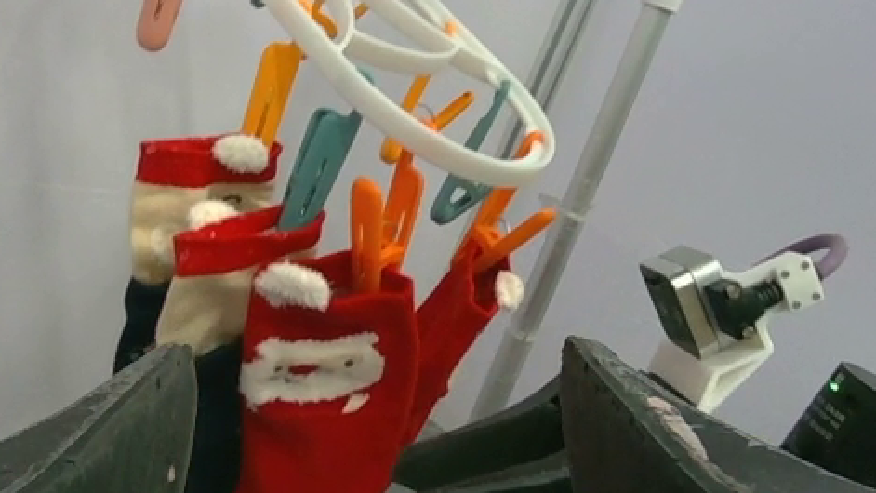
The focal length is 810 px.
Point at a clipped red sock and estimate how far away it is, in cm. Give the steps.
Location: (326, 339)
Endpoints: (243, 470), (382, 492)
Apparent size = √((382 − 243)² + (492 − 470)²) = 141 px
Physical size ≈ 6.0 cm
Distance = focal length × physical size ÷ apparent size = 810 × 6.0 ÷ 141 = 34.5 cm
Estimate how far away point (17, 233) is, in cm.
60.6
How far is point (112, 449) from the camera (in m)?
0.102
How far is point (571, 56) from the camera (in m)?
0.951
